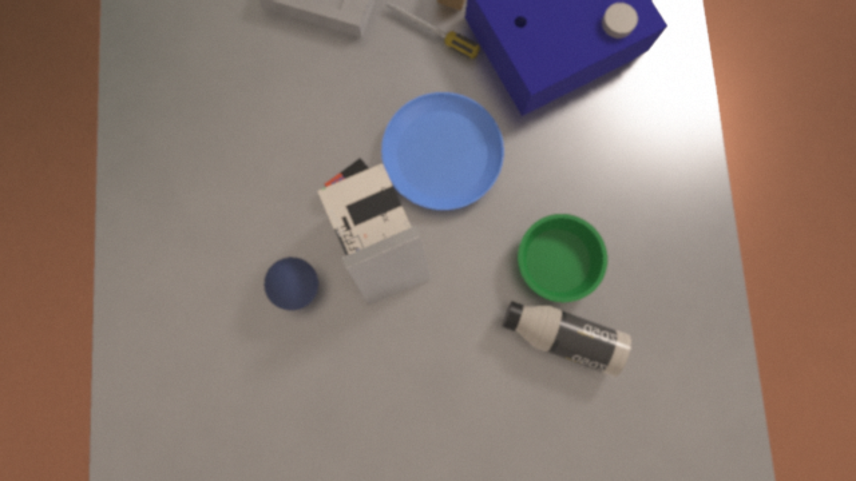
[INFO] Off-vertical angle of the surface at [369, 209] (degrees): 90
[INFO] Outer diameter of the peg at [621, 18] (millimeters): 35
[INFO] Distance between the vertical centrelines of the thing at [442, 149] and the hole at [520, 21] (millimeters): 155
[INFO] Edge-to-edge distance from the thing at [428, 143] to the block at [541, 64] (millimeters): 35
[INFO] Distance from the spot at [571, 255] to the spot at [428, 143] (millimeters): 204
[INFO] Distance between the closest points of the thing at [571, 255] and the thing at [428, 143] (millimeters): 61
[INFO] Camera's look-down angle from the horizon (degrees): 80
